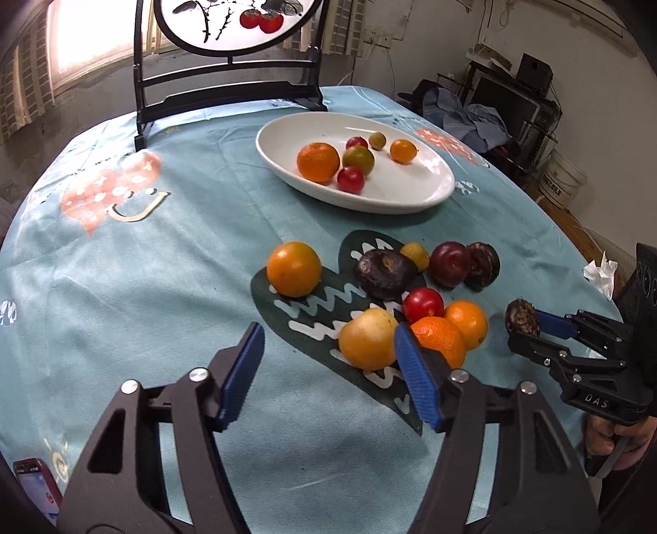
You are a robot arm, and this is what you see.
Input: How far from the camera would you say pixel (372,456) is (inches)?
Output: Maybe 4.5 inches.
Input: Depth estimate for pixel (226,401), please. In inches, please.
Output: It's about 2.5 inches away.
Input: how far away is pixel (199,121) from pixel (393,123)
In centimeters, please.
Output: Roughly 38.2 centimeters in a straight line.
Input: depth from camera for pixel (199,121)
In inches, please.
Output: That's 14.2 inches.
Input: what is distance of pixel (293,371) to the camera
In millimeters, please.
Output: Maybe 146 millimeters.
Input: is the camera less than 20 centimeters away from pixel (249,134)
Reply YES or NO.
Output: NO
